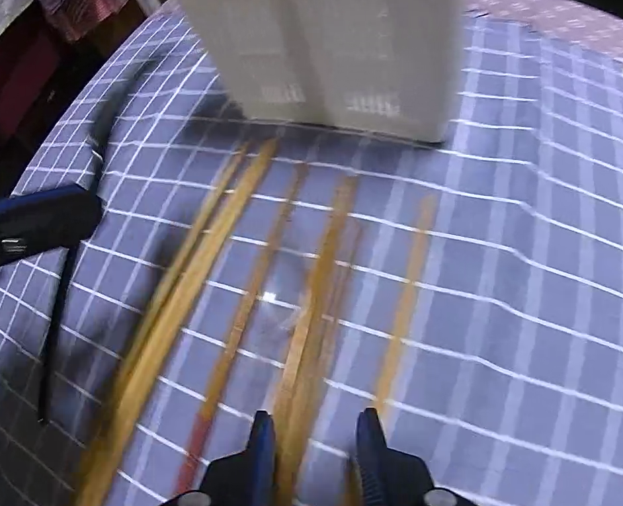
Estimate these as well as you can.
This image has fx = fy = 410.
Q1. How distant is the hanging fork @ (55,327) from the chopsticks @ (313,301) (centimeters)? Leave out the unit.
A1. 17.0

Q2. Which is the far one, the holder @ (333,3) or the chopsticks @ (313,301)?
A2. chopsticks

Q3. Depth estimate for the hanging fork @ (55,327), please. In centimeters, please. Leave out the unit.
A3. 22.2

Q4. Depth estimate for point (410,202), please. In centimeters, please. Leave out the unit.
A4. 20.7

Q5. Between point (279,0) and point (183,371), how much farther out is the latter (centimeters)? Leave out the unit.
A5. 2.8

Q6. How far is point (226,326) located from the holder @ (333,3) (centimeters)? Leave out the unit.
A6. 16.1

Q7. Depth estimate for point (155,456), please. In centimeters, please. Leave out the unit.
A7. 17.3

Q8. Less than 40 cm between the lens and point (483,221)? Reply YES or NO.
A8. YES

